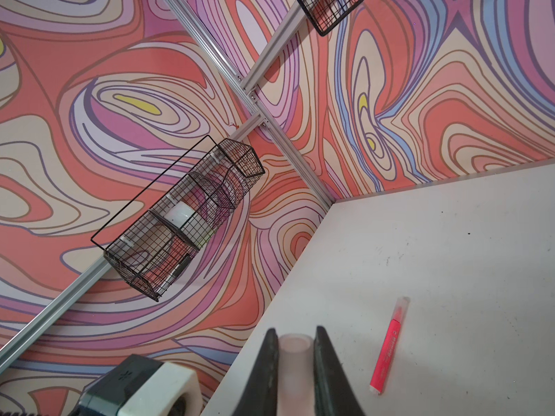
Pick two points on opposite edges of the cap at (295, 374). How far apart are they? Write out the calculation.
Real span ≈ 1.1 cm
Endpoints: (278, 374), (313, 374)
Span in pixels = 313 − 278 = 35 px
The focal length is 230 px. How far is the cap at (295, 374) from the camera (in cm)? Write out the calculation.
Distance = focal length × real span / span in pixels = 230 × 1.1 / 35 = 7.2 cm
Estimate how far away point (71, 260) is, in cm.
48.7
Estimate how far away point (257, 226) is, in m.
0.729
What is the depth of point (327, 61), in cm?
54.4
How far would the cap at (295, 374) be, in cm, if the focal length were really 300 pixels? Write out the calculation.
Distance = focal length × real span / span in pixels = 300 × 1.1 / 35 = 9.4 cm
